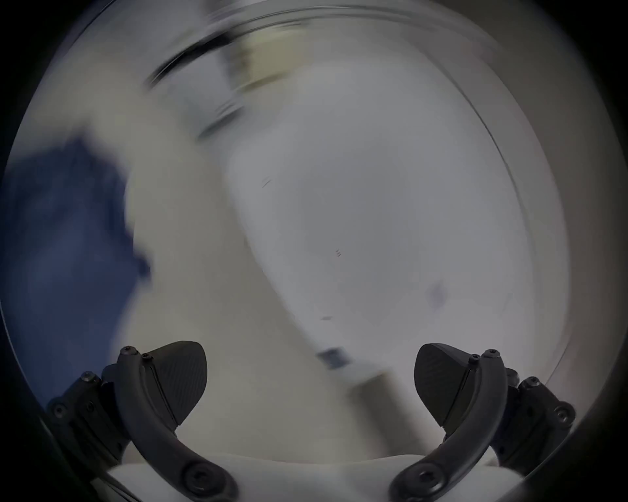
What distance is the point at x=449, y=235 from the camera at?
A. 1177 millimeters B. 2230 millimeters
A.
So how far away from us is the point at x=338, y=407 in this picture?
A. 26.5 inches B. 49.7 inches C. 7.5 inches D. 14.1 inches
A.
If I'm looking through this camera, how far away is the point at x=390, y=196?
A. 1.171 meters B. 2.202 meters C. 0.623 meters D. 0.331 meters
A.
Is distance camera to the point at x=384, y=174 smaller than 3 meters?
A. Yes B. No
A.
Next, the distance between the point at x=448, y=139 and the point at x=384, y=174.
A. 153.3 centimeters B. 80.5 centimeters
B.
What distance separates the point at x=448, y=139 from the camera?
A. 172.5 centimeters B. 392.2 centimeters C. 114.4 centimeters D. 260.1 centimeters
C.
